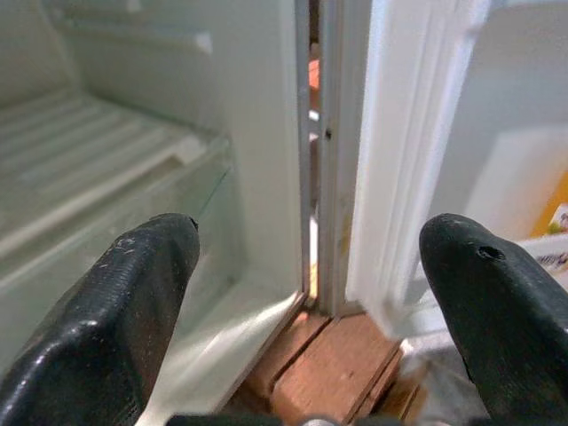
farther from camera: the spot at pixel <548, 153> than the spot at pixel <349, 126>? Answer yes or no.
Yes.

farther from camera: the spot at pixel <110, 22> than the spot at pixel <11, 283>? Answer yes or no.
Yes.

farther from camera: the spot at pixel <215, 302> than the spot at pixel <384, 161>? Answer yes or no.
Yes.

